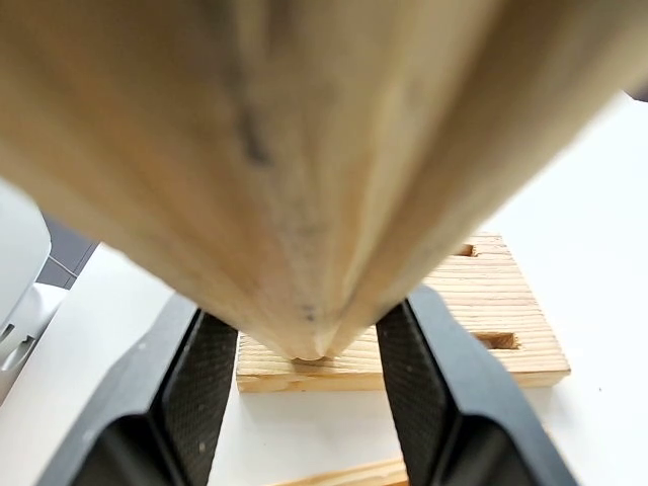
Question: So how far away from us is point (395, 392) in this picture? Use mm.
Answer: 76 millimeters

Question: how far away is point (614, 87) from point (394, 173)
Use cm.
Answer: 3.1 centimeters

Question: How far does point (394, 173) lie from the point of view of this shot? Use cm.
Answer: 4.5 centimeters

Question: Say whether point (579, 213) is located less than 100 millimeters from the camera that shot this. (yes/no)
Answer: no

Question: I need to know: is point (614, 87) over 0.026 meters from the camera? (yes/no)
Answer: yes

